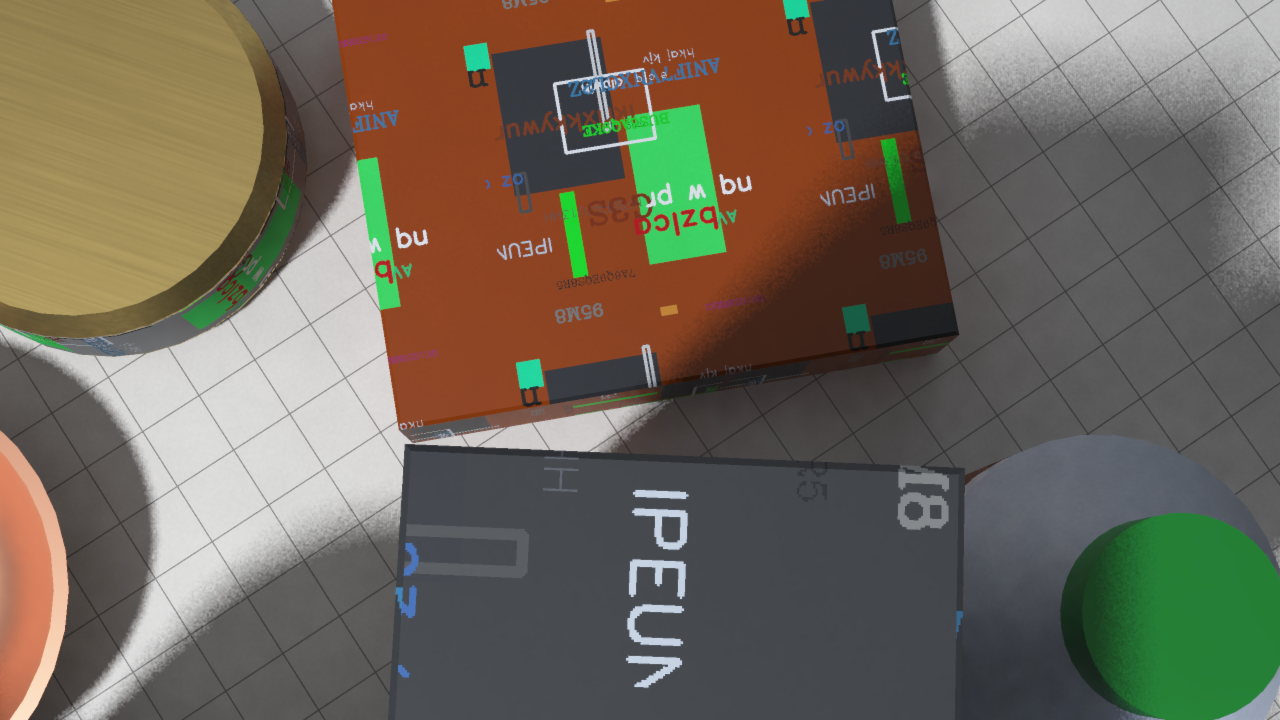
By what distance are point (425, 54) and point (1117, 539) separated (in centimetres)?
19.3

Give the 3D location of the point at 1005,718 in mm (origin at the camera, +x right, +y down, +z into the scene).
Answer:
(59, 58, 295)

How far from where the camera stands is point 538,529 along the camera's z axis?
0.19 m

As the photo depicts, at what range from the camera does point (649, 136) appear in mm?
389

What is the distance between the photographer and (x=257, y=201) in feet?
1.25

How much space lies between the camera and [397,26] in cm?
39.2

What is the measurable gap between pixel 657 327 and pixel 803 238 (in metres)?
0.04

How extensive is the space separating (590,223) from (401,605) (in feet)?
0.68

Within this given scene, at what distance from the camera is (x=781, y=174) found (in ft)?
1.27

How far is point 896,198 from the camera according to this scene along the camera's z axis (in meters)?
0.39

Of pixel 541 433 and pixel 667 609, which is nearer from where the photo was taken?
pixel 667 609

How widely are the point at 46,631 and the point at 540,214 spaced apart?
0.14 metres

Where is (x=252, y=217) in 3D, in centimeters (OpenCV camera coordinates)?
(-8.1, -3.0, 38.1)

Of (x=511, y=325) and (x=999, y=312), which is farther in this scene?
(x=999, y=312)

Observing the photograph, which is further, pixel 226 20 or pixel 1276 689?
pixel 226 20

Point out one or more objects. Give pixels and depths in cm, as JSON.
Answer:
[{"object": "bottle", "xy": [1114, 589], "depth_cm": 26.5}]

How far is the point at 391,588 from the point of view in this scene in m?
0.40

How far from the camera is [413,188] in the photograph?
0.39 metres
